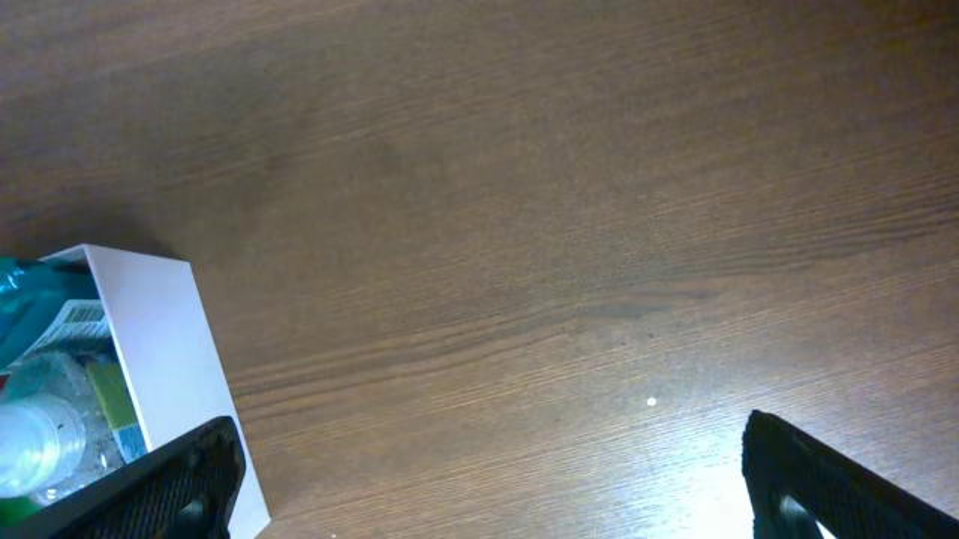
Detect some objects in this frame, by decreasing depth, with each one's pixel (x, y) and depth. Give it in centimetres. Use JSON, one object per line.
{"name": "white box", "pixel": [164, 342], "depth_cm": 28.3}
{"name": "green sponge", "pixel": [108, 382], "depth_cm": 25.0}
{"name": "teal plastic package", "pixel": [33, 295], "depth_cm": 23.3}
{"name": "clear plastic bottle", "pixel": [42, 437], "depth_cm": 21.2}

